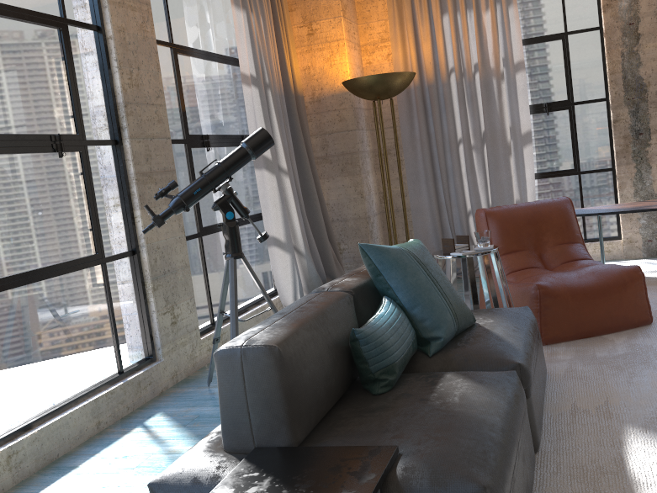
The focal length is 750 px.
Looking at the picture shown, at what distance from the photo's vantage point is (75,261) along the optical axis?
3768 mm

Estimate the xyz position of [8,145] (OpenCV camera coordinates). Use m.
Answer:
(-1.44, -0.46, 3.40)

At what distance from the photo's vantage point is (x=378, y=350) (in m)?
2.51

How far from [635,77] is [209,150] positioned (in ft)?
12.3

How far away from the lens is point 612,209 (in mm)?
5853

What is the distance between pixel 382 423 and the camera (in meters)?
2.21

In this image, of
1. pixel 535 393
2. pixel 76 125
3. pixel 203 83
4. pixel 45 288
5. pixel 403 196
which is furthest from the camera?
pixel 403 196

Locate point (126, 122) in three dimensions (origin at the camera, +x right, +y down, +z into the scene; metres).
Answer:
(-1.12, -0.69, 4.19)

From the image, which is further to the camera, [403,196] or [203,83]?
[403,196]

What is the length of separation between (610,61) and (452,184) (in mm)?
1733

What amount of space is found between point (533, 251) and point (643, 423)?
2.00 m

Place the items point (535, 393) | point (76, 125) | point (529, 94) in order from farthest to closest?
point (529, 94), point (76, 125), point (535, 393)

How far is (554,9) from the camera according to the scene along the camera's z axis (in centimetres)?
658

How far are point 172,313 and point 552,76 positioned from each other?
13.7 feet

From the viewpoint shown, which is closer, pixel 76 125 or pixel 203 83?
pixel 76 125

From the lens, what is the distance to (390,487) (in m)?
1.85

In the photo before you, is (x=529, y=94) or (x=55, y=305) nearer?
(x=55, y=305)

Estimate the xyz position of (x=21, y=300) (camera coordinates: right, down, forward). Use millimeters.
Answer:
(-1379, 244, 3403)

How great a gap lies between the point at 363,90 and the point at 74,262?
303 centimetres

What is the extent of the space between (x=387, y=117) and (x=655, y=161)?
245cm

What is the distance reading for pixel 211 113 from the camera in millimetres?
5341

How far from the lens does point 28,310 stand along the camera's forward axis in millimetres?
3437

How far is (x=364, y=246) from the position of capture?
2.98m
